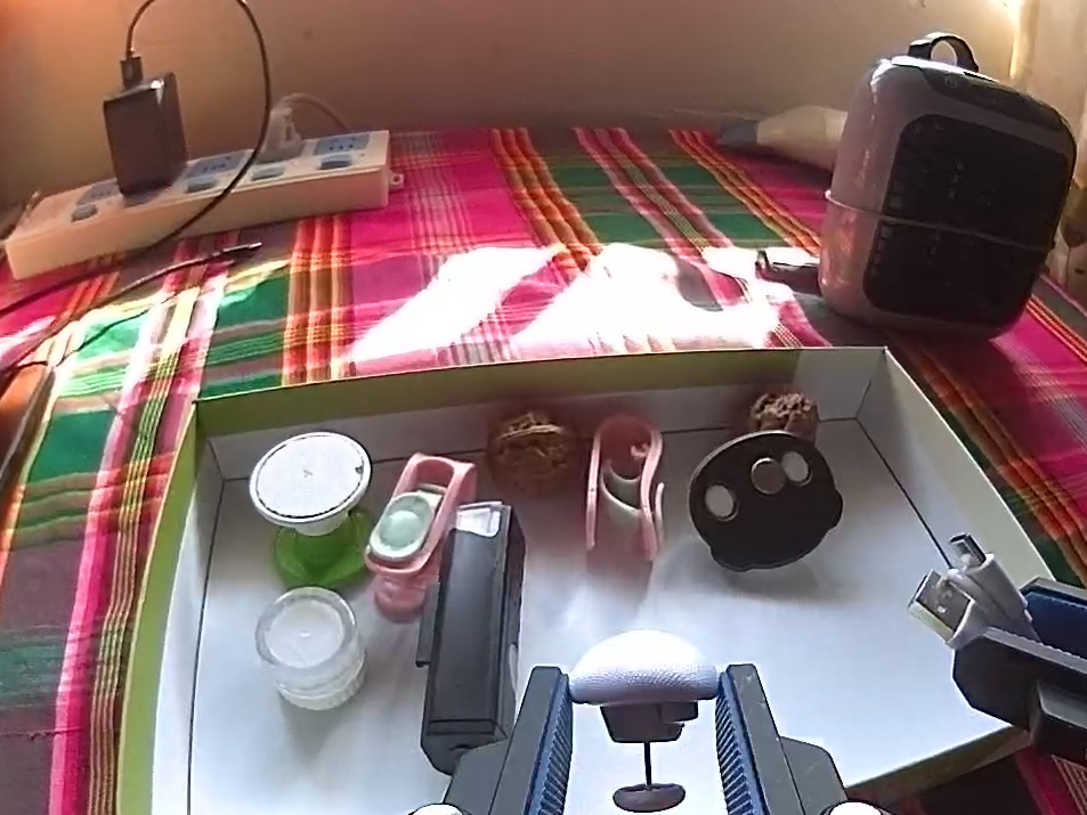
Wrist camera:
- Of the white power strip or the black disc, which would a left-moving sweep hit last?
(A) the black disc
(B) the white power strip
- B
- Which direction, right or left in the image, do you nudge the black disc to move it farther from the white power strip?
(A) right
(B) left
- A
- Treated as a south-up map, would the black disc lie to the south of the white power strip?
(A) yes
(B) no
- B
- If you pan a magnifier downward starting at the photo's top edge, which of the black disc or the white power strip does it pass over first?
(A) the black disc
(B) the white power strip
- B
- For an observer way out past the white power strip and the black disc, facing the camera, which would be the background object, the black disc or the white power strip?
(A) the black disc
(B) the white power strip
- A
